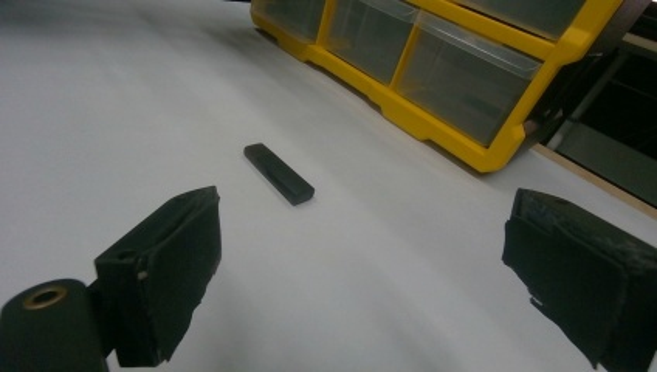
[request] Out of the black bar at column 279, row 172 and the organizer at column 465, row 152, which one is the farther away?
[reply] the organizer
[request] Along the viewing direction, how far away is the point at column 484, row 248? No need to be exact.
[reply] around 9 in
[request] Let me check the distance from the black bar at column 279, row 172 to the organizer at column 465, row 152. No need to be exact.
[reply] around 7 in
[request] Report the depth value at the point at column 375, row 175. No need to be exact.
[reply] around 11 in
